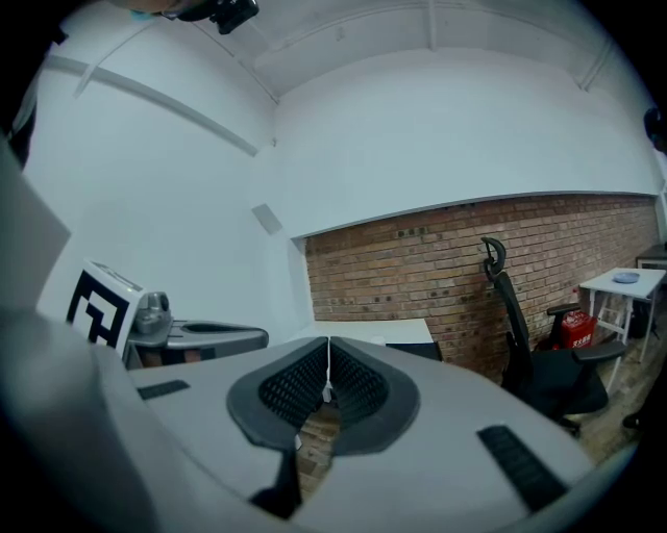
[request] Give me the depth of the spot at (x=330, y=295).
[reply] about 115.7 centimetres
[request] Looking at this photo, what's the depth of the spot at (x=269, y=362)?
[reply] about 6.6 centimetres
[request] Give me the depth of the spot at (x=292, y=327).
[reply] about 104.0 centimetres
